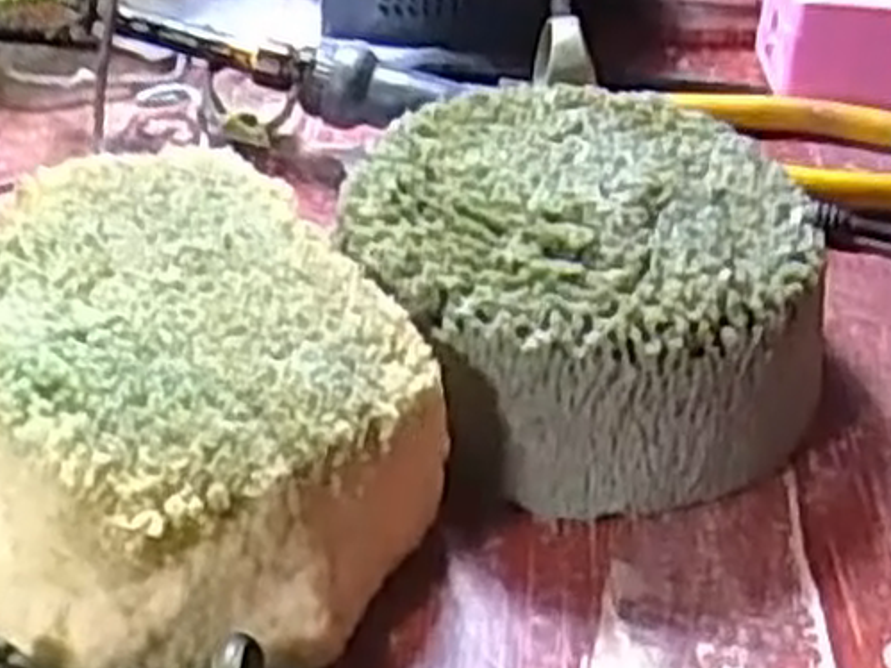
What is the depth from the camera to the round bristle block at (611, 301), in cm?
29.0
